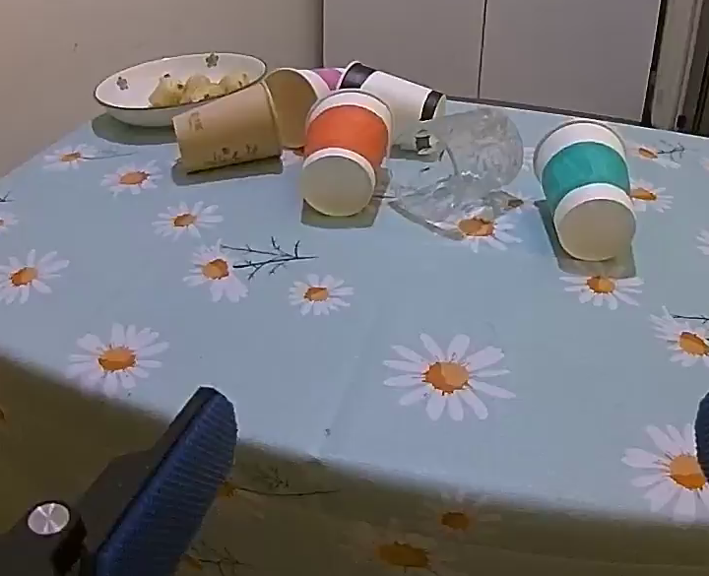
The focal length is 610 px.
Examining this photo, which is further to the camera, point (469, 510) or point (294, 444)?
point (294, 444)

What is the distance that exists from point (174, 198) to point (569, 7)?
144.6 centimetres

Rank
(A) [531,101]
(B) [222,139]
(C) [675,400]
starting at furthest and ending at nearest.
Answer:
(A) [531,101] > (B) [222,139] > (C) [675,400]

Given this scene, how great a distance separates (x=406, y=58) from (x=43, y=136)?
119.0 centimetres

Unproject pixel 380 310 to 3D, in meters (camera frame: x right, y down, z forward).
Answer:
(0.015, 0.014, 0.363)

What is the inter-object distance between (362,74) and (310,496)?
38.5cm

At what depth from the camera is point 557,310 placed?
35.5 cm

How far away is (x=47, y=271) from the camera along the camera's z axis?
0.403 m

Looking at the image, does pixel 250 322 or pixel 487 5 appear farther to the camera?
pixel 487 5

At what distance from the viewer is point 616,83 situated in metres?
1.575

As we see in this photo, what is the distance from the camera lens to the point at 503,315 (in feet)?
1.159

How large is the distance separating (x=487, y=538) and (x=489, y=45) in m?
1.643

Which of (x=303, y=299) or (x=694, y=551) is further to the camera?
(x=303, y=299)

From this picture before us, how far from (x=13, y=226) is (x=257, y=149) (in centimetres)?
22.8

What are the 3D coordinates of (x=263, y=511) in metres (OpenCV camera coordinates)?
(-0.052, 0.121, 0.312)

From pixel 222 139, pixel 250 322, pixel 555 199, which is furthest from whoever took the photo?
pixel 222 139

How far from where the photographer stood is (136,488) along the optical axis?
0.083 m

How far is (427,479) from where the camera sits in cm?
26.2

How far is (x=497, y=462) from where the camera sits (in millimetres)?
266

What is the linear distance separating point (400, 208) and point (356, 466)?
0.241 m

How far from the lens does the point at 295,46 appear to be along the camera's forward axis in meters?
1.705

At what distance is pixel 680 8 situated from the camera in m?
1.310

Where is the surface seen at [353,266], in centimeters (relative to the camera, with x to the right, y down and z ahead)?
(-0.1, -1.4, 40.1)
